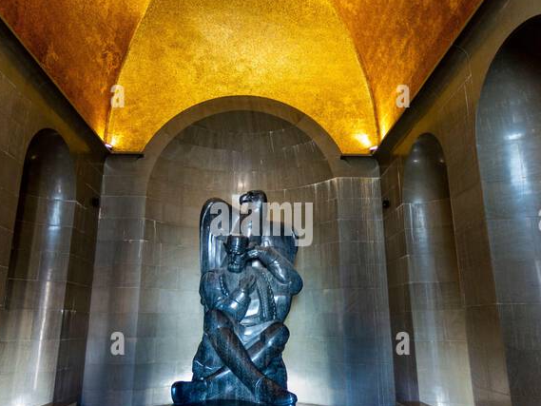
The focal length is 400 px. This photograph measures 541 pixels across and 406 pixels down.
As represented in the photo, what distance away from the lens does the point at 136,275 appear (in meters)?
8.76

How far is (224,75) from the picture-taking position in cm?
1053

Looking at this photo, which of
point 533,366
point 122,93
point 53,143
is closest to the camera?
point 533,366

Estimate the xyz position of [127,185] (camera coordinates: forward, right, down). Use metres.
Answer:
(9.43, -3.39, -0.27)

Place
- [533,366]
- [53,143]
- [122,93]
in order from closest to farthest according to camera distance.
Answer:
[533,366] < [53,143] < [122,93]

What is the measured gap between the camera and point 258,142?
36.1 ft

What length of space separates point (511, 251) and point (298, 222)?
18.1 feet

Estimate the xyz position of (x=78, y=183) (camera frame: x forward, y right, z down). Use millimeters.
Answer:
(8243, -3987, -278)

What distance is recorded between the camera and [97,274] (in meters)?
8.66

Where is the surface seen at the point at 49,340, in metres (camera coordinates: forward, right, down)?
(7.17, -4.26, 2.72)

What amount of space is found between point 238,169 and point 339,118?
9.54 ft

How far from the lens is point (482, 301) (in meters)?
5.55

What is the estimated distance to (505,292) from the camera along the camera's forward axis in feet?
17.4

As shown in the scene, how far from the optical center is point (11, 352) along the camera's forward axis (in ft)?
22.6

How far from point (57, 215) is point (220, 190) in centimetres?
403

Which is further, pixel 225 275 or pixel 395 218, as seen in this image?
pixel 395 218

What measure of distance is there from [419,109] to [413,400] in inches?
221

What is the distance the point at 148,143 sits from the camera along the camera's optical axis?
975cm

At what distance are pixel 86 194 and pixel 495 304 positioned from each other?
7905 millimetres

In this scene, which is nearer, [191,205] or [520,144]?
[520,144]

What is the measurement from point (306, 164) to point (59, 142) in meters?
5.65

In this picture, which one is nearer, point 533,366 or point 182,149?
point 533,366

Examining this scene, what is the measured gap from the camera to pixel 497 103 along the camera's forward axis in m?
5.94
